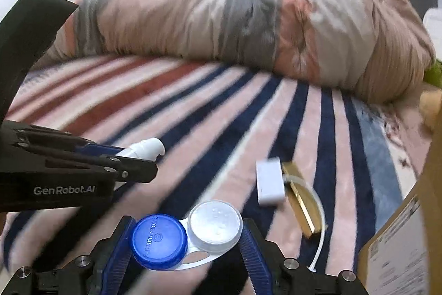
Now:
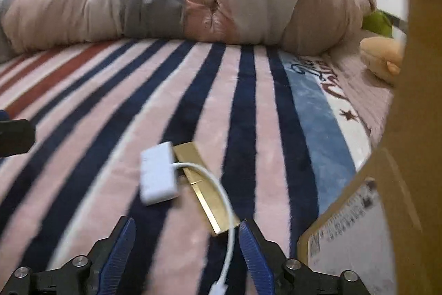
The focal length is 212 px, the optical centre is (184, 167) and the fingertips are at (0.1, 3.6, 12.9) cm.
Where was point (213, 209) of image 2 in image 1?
[311, 215]
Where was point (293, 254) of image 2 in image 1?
[356, 261]
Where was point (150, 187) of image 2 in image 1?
[265, 191]
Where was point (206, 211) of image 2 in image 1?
[306, 216]
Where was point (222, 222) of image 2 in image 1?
[316, 225]
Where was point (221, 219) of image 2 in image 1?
[315, 223]
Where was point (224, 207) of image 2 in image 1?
[318, 215]
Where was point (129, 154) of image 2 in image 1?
[242, 164]
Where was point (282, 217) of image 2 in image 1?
[350, 233]
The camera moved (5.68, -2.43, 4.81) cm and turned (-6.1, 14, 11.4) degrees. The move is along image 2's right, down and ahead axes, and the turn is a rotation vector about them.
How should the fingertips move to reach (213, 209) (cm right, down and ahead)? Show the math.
Match in image 1: (311, 215)
Lens distortion: too large to triangulate
Estimated depth ~ 14.5 cm
Right of the camera = (x - centre x) * depth / focal length = (213 - 184) * 14.5 / 212 = 2.0 cm
Down from the camera = (y - centre y) * depth / focal length = (209 - 167) * 14.5 / 212 = 2.9 cm
Offset = (right, down, depth) - fingertips = (2.0, 2.9, 14.5) - (0.1, 3.6, 12.9) = (1.9, -0.7, 1.6) cm
Would the fingertips close on that exact spot? no
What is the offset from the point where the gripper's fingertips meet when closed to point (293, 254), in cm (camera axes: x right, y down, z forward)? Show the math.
Match in image 1: (356, 261)
Lens distortion: too large to triangulate
Estimated depth ~ 13.5 cm
Right of the camera ~ 8.3 cm
Down from the camera ~ 6.6 cm
Offset = (right, down, depth) - fingertips = (8.3, 6.6, 13.5) - (0.1, 3.6, 12.9) = (8.2, 3.0, 0.6) cm
Would the fingertips close on that exact spot? no
